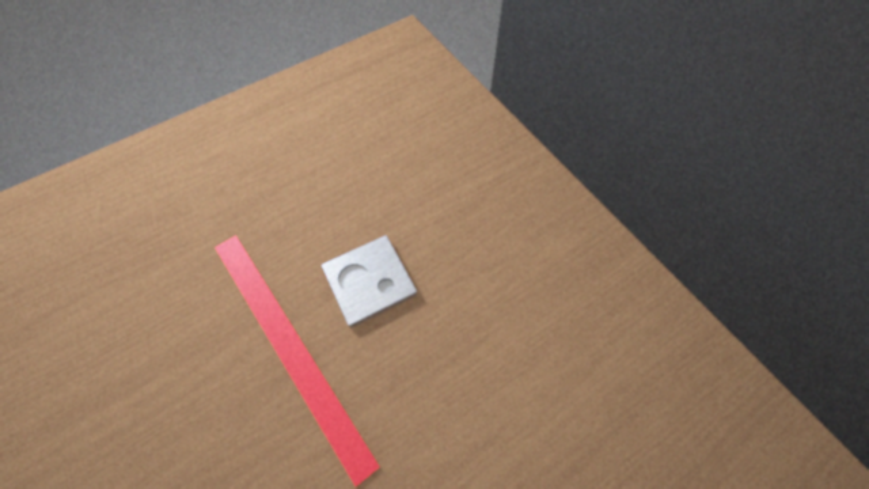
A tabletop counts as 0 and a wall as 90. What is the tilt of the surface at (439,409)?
0 deg
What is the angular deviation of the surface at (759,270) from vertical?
0 deg
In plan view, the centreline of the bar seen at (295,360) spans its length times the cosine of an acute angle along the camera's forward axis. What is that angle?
36 deg
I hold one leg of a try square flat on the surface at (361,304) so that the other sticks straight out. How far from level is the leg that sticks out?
90 deg
